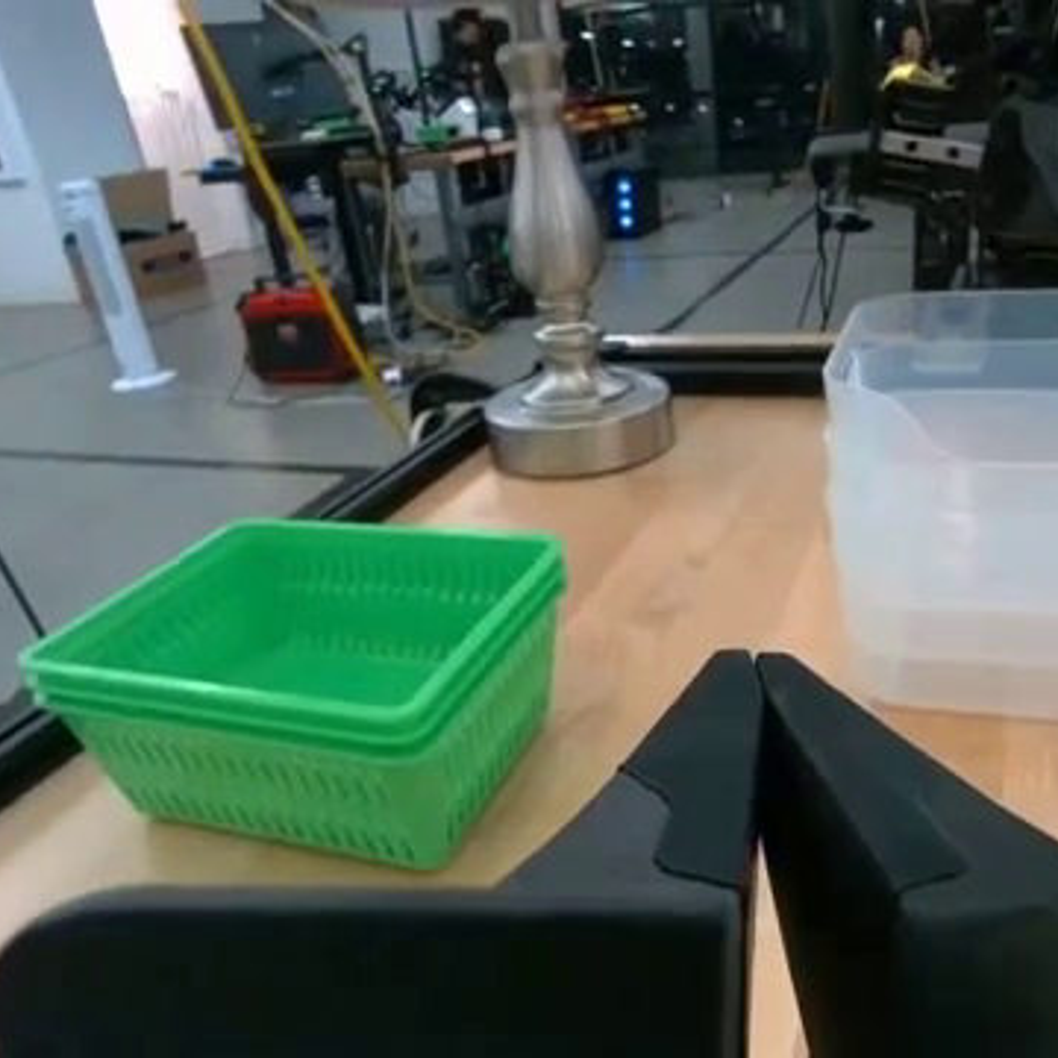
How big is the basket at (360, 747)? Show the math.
Physical size ≈ 17.2 cm
Opposite edges: (23, 674), (546, 706)
Size in pixels = √((546 − 23)² + (706 − 674)²) = 524 px
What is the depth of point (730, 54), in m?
5.011
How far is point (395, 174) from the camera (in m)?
4.581
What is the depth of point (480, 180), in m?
5.117
